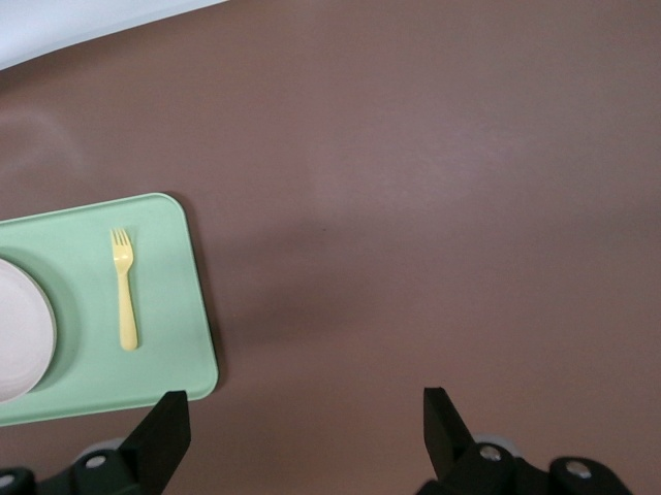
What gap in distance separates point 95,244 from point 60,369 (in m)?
0.176

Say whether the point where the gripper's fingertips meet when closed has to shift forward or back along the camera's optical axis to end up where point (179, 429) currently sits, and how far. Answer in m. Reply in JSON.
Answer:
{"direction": "back", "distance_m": 0.025}

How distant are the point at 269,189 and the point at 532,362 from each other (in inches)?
14.94

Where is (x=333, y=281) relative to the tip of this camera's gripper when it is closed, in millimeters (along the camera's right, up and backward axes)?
(11, 21, -322)

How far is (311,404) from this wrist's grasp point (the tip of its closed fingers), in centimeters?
36.8

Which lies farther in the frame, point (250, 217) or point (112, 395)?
point (112, 395)

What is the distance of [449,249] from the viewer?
47.1 centimetres

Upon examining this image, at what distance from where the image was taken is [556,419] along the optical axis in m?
0.483

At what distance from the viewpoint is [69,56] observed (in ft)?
1.573

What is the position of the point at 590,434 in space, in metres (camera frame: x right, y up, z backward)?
(0.314, -0.227, -0.482)

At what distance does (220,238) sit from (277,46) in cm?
23.6

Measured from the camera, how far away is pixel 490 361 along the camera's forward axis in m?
0.482

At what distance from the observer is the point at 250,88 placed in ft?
1.533

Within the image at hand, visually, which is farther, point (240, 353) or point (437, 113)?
point (240, 353)

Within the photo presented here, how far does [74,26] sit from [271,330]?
0.432 m

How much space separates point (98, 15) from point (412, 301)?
1.643 ft

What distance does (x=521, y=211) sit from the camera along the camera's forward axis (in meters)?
0.460

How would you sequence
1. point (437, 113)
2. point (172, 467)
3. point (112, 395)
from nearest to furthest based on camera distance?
1. point (172, 467)
2. point (437, 113)
3. point (112, 395)

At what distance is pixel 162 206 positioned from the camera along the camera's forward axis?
1.599ft

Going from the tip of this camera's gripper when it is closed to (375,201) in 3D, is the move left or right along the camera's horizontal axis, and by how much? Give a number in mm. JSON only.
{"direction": "right", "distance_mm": 61}

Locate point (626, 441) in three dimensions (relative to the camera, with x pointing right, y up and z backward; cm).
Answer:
(35.5, -23.4, -48.0)

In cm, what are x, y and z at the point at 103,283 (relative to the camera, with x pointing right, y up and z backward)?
(-29.1, -4.3, -50.4)

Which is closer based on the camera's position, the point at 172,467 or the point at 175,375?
the point at 172,467

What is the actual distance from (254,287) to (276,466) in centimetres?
23.9

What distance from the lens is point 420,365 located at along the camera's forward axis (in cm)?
48.9

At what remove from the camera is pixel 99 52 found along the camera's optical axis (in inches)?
18.74

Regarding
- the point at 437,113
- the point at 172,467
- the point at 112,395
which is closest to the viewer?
the point at 172,467
